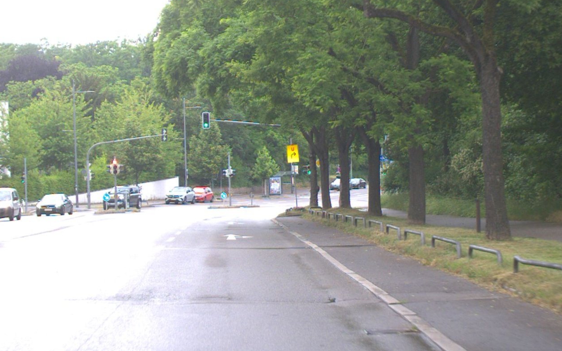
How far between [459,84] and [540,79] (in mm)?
2123

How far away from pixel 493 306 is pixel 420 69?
21.7 metres

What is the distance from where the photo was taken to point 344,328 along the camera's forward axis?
1579cm

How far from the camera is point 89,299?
1902 centimetres

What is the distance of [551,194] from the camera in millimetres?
48096

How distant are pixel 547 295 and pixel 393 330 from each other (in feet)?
7.11

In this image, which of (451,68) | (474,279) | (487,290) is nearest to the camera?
(487,290)

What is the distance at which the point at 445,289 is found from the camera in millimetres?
19693

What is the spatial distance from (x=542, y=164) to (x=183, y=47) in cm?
1192

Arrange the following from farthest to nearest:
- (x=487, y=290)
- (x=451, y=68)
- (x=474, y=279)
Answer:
(x=451, y=68), (x=474, y=279), (x=487, y=290)

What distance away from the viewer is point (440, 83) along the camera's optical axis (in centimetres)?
3743

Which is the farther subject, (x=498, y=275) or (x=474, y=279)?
(x=474, y=279)

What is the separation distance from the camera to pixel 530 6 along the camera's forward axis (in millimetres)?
33091

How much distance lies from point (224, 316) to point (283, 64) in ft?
67.6

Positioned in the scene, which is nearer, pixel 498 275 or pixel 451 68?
pixel 498 275

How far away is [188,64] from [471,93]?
10.4 m

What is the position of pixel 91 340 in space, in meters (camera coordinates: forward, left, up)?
(14.07, 1.75, -1.51)

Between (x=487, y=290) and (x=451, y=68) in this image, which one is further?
(x=451, y=68)

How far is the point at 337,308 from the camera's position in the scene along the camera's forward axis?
58.9ft

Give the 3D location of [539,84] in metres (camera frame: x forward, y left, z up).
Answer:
(39.88, -6.70, 2.36)

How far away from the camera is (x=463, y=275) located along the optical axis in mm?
22425

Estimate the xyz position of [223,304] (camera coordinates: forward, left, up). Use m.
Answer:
(18.43, 0.69, -1.55)

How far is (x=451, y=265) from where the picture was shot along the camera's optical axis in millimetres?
23714
